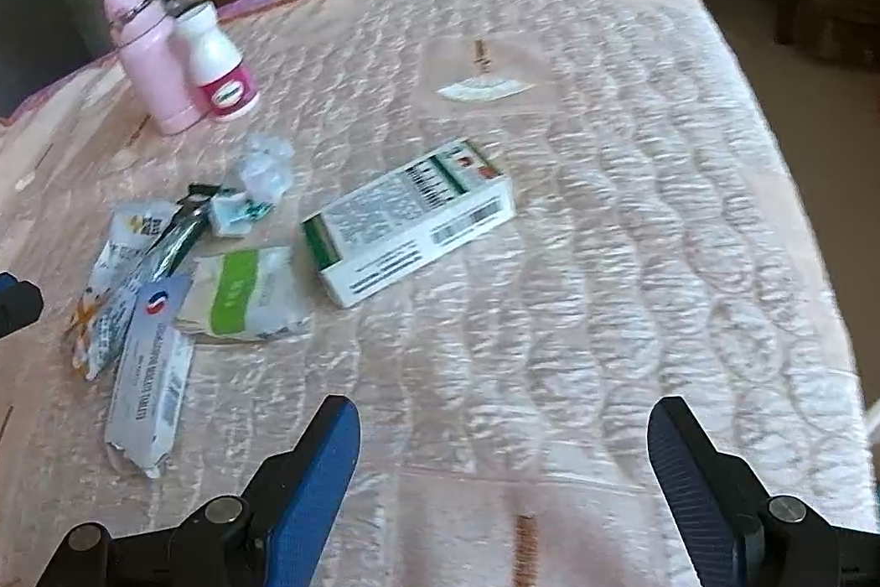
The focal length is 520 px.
The distance between the lens and the pink bottle at <139, 25> is 33.7 cm.
The small box at <451, 195> appears at a camera distance of 25.3 cm.
In real life, the small box at <451, 195> is about 10.2 cm long.
